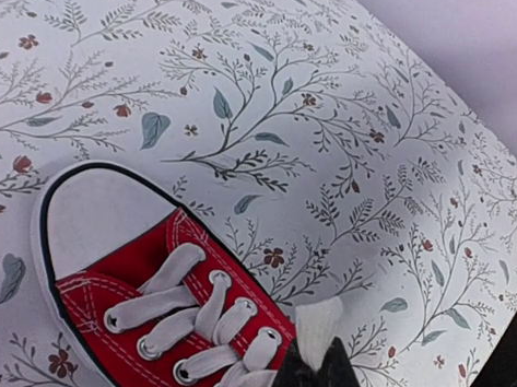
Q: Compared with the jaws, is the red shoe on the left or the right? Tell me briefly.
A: Pretty sure it's left.
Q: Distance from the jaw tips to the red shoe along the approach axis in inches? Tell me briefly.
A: Estimated 1.1 in.
